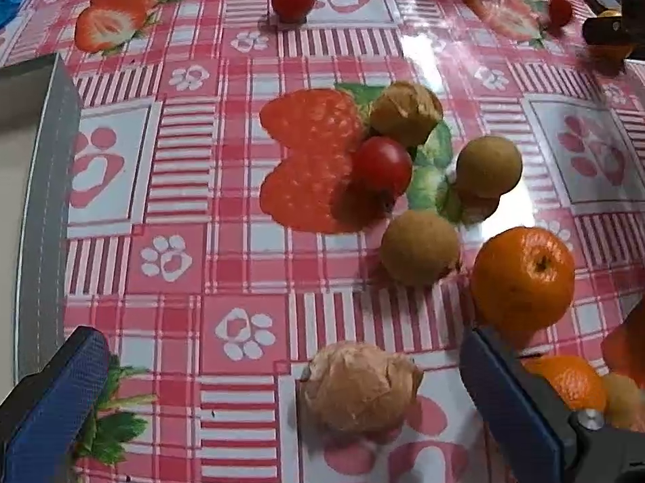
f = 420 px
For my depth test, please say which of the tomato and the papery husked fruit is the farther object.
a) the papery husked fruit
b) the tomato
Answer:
b) the tomato
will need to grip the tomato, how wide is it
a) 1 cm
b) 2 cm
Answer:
b) 2 cm
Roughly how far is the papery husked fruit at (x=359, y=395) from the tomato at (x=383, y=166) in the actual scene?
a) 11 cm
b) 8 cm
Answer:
b) 8 cm
